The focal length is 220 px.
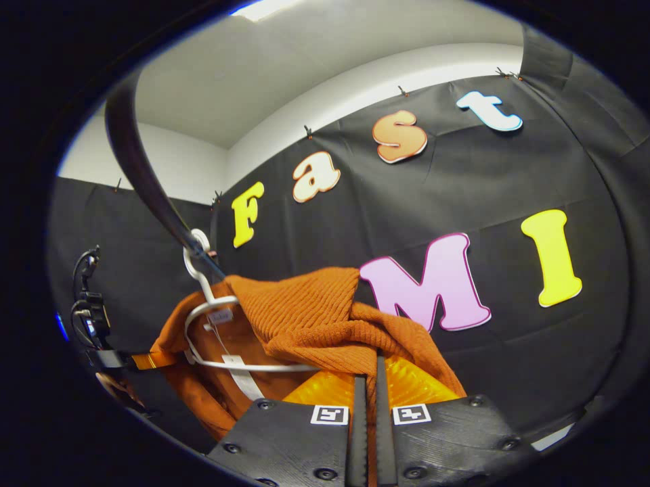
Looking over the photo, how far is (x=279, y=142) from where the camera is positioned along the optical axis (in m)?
1.573

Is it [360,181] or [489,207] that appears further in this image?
[360,181]

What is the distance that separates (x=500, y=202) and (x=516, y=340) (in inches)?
17.08

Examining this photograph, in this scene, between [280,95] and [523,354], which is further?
[280,95]

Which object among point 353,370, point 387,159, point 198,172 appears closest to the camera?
point 353,370

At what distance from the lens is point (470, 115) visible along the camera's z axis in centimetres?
50.0

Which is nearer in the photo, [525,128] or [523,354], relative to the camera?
[523,354]

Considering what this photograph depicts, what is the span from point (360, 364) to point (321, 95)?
81.25 inches

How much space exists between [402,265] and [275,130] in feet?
5.828

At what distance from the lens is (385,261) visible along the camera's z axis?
600 millimetres

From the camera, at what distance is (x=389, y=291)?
0.578m

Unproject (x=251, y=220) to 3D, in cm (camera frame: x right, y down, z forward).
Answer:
(-35.7, -12.6, 99.4)

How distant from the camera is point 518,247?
380mm

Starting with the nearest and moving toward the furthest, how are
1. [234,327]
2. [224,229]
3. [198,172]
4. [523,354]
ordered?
[234,327], [523,354], [224,229], [198,172]

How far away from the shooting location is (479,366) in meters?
0.376

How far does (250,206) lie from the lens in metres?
1.021

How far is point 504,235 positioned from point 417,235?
24.7cm

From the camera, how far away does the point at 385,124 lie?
27.33 inches

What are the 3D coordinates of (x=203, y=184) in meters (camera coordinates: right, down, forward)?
(-1.189, -0.620, 1.755)

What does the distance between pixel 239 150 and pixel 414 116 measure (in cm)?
190.6

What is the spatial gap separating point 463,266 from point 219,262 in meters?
1.148

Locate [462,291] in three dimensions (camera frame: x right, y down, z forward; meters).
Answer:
(0.342, 0.139, 0.453)

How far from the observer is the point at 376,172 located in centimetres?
67.4
